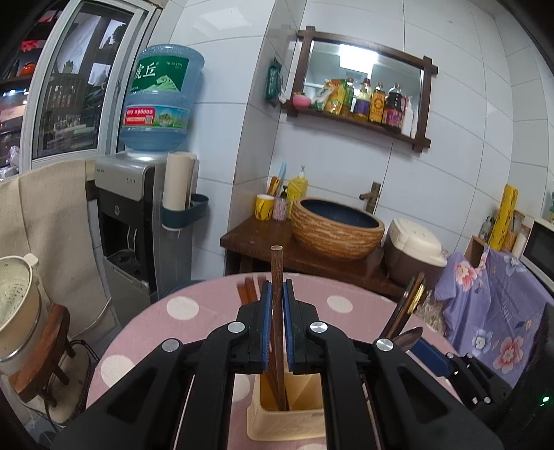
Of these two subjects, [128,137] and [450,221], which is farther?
[450,221]

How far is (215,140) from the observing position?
69.8 centimetres

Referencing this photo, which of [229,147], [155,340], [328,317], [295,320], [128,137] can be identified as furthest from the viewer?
[229,147]

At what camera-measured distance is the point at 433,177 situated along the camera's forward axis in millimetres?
861

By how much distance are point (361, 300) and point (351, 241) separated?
0.666 feet

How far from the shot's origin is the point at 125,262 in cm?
69.2

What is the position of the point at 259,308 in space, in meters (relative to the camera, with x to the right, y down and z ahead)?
(-0.008, 0.036, 0.095)

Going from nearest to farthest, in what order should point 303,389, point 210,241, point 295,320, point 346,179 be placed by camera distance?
point 295,320
point 303,389
point 210,241
point 346,179

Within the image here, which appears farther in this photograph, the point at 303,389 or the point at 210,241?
the point at 210,241

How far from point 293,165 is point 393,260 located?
0.671 metres

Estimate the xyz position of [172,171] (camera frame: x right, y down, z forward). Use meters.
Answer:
(-0.297, -0.173, 0.529)

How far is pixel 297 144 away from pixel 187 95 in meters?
0.600

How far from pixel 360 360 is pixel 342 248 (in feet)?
2.106

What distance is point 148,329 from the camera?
1.032 ft

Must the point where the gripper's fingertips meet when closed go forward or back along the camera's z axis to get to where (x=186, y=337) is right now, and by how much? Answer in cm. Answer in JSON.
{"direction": "forward", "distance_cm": 19.7}

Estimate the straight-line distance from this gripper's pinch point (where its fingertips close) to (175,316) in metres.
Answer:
0.339

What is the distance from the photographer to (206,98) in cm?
64.9

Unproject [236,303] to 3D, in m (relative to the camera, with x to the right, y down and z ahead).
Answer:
(-0.091, 0.158, 0.446)

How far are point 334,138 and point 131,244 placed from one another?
999 millimetres

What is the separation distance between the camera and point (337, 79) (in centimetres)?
78.4

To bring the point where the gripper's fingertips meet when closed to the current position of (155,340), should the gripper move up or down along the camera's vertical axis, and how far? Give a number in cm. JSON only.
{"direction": "down", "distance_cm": 15.9}

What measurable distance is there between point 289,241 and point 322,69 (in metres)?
0.891

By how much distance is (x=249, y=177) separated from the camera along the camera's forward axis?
0.854m

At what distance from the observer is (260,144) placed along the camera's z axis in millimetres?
857

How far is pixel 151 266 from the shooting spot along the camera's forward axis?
24.84 inches

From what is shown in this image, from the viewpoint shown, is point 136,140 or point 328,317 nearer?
point 328,317

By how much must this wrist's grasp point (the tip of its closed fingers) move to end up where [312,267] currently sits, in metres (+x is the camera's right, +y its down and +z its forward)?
(0.113, 0.079, 0.546)
